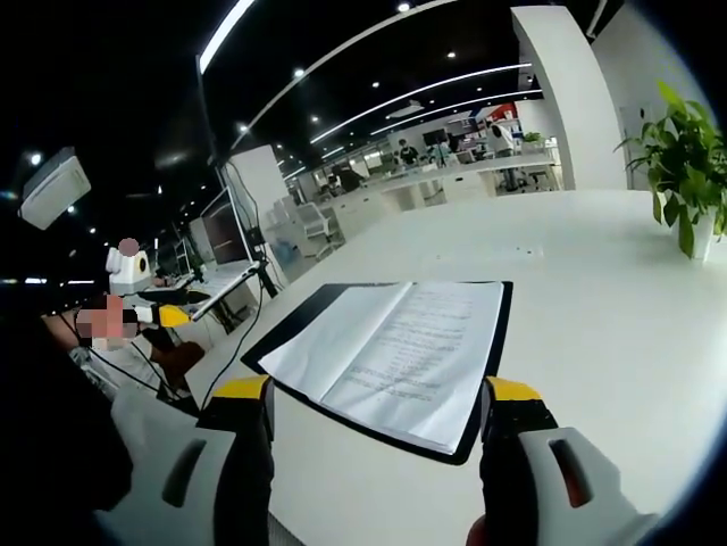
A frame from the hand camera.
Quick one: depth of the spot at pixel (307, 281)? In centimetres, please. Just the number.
75.9
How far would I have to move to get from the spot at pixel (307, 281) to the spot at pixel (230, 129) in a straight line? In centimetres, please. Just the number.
416.0
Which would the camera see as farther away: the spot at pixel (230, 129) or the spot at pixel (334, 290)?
spot at pixel (230, 129)
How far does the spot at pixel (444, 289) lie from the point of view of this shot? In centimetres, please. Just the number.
42.5
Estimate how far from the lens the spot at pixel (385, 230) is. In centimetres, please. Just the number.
98.8
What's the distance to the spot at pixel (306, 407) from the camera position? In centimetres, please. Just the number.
29.3
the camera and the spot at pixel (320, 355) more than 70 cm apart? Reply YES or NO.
NO.
